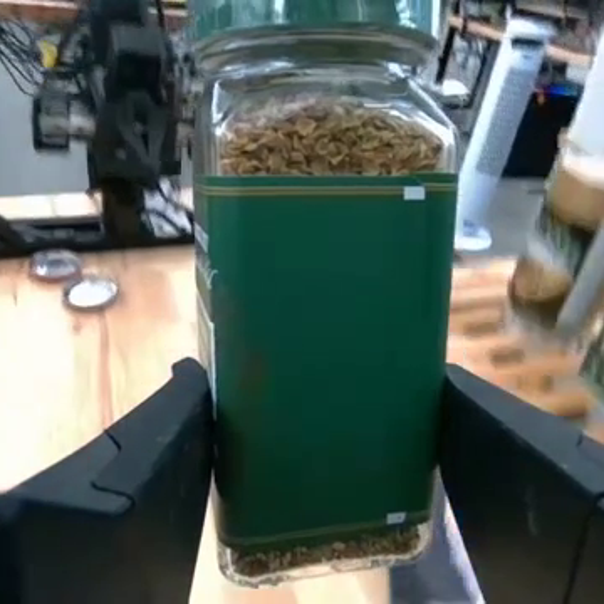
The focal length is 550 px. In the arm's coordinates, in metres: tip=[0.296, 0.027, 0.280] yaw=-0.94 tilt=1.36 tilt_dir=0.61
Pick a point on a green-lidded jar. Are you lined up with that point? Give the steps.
Green-lidded jar: pixel (326, 151)
Spot straight below the gripper: (324, 391)
Gap right in the picture ≈ -0.005 m
Gap up in the picture ≈ 0.002 m
Picture right, in the arm's axes = (cos(yaw), sin(yaw)) = (cos(-0.94), sin(-0.94)) = (0.590, -0.808)
Picture up, in the arm's axes = (-sin(yaw), cos(yaw)) = (0.808, 0.590)
Move = gap right × picture right + gap up × picture up = -0.005 × (0.590, -0.808) + 0.002 × (0.808, 0.590) = (-0.001, 0.005) m
Goal = tip + move = (0.296, 0.027) + (-0.001, 0.005) = (0.295, 0.032) m
Length of the move = √((-0.001)² + 0.005²) = 0.005 m
Lined up (within 0.02 m)? 0.005 < 0.02, so yes
